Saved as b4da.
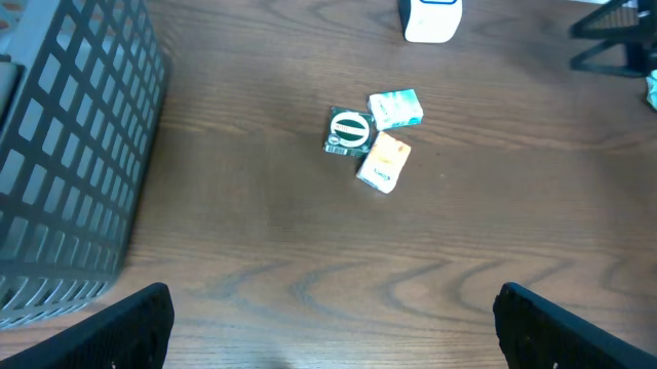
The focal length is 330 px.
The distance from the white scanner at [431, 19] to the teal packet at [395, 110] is 0.18 m.
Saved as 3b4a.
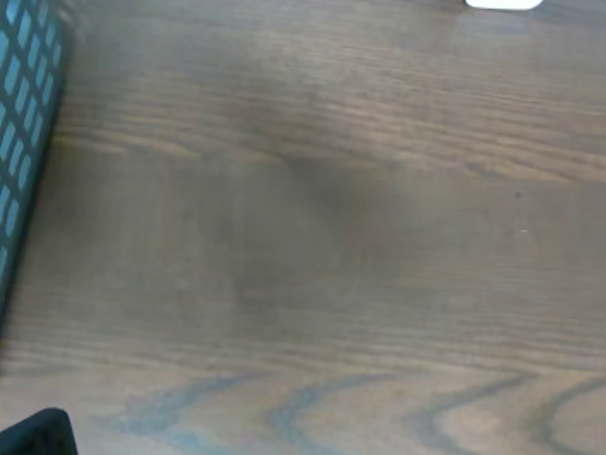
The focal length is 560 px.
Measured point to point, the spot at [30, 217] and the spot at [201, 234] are 0.14 m apart.
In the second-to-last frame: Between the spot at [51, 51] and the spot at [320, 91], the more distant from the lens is the spot at [320, 91].
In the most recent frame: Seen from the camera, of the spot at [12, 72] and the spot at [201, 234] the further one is the spot at [201, 234].
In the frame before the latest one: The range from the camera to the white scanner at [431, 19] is 0.54 m.
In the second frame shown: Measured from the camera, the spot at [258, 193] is 0.49 m away.
